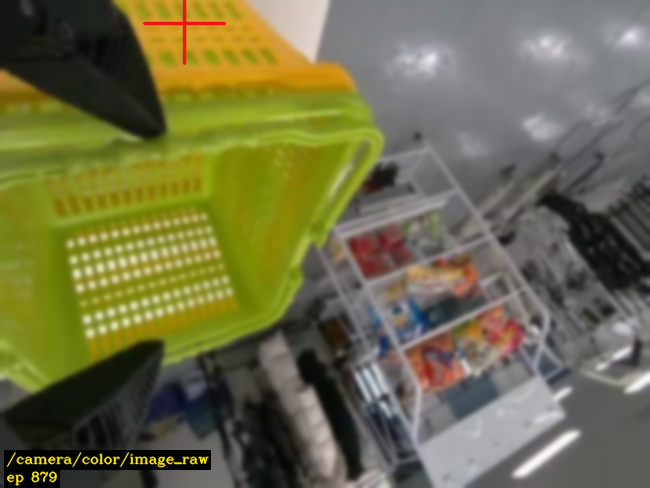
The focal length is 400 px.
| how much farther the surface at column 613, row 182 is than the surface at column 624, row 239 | 1.42 m |
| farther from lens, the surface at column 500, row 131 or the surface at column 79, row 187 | the surface at column 500, row 131 |
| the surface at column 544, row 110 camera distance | 2.52 m |
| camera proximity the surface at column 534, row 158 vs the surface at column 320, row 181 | the surface at column 320, row 181 |
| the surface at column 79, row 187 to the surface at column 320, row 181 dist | 0.29 m |
